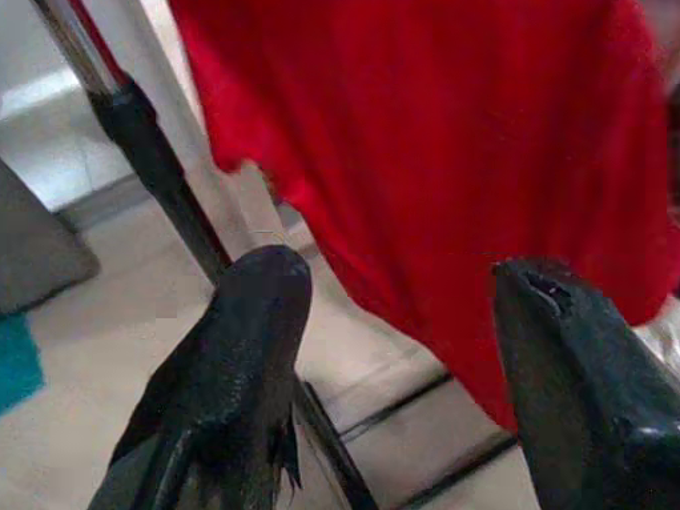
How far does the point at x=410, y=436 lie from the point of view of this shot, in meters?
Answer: I'd estimate 0.890 meters.
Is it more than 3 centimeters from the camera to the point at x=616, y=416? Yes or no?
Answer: yes
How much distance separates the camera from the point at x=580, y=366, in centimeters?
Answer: 6.6 centimeters, roughly.
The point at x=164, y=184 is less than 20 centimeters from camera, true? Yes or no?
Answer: no
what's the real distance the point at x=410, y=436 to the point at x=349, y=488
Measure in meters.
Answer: 0.128 meters
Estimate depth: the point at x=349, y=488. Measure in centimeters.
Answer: Looks like 84.0 centimeters.
